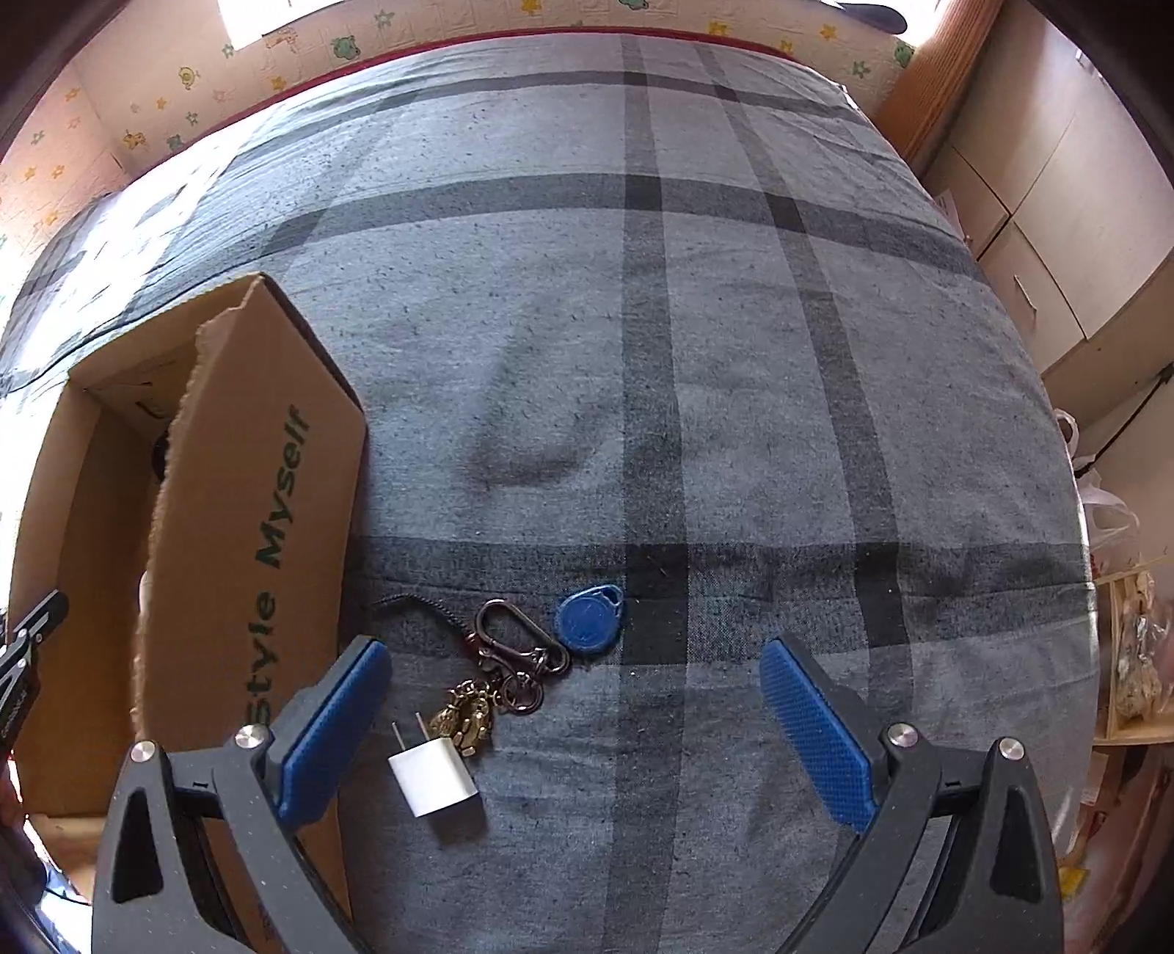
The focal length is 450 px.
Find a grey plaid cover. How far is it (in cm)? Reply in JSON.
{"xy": [650, 323], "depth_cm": 23.8}
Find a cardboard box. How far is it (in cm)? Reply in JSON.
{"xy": [238, 541], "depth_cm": 12.4}
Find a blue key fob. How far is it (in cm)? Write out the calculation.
Pixel: (585, 617)
Edge pixels: (555, 618), (621, 618)
Span in pixels = 621 − 555 = 66 px
True span ≈ 2.8 cm
Depth = focal length × true span ÷ span in pixels = 450 × 2.8 ÷ 66 = 19.1 cm
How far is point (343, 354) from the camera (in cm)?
23.9
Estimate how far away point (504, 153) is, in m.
0.309
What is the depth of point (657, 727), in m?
0.174
